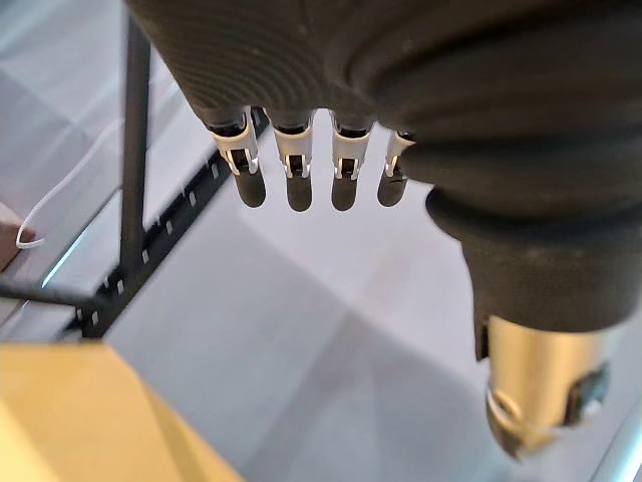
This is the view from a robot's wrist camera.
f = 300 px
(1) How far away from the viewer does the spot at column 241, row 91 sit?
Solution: Estimated at 73 millimetres.
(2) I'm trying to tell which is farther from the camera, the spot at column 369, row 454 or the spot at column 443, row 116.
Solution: The farther one is the spot at column 369, row 454.
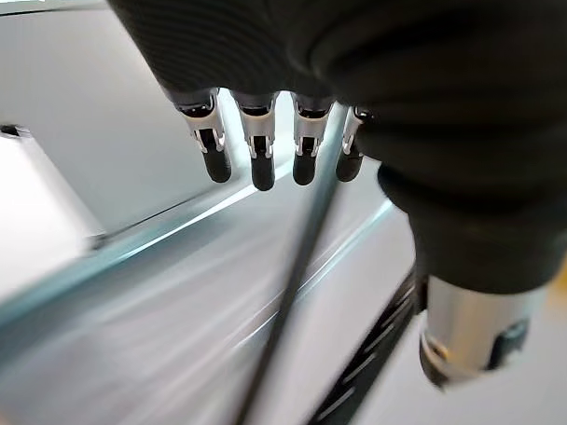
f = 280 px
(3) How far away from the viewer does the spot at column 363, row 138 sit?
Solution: Estimated at 66 millimetres.
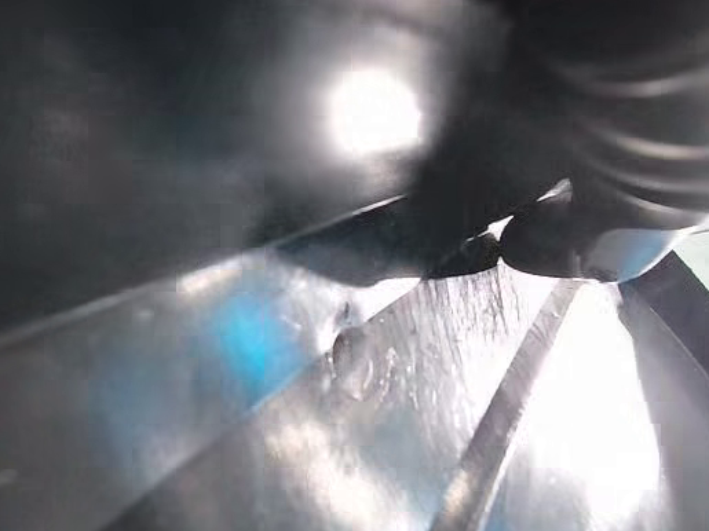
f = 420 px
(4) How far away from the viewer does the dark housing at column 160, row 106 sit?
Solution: Estimated at 43 millimetres.
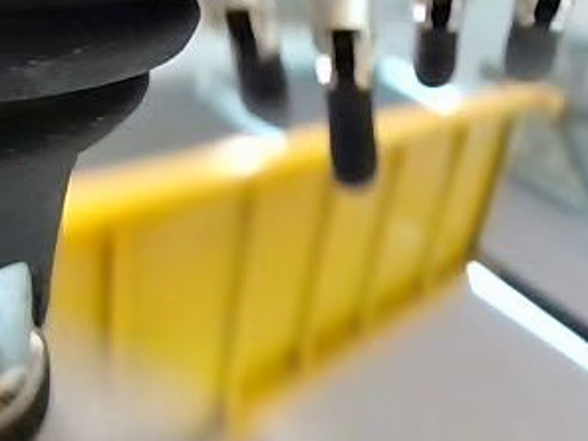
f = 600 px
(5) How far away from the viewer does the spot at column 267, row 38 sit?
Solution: Estimated at 167 millimetres.
